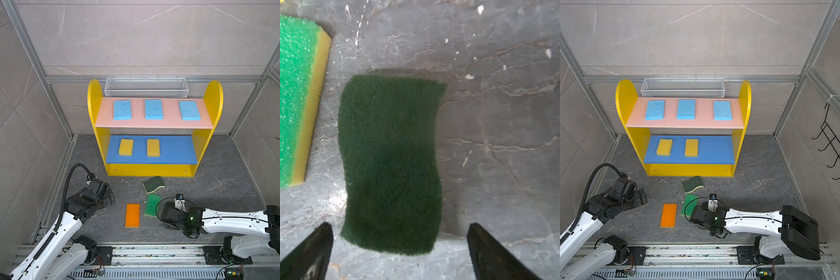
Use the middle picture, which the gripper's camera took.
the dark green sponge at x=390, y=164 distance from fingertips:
3.7 centimeters
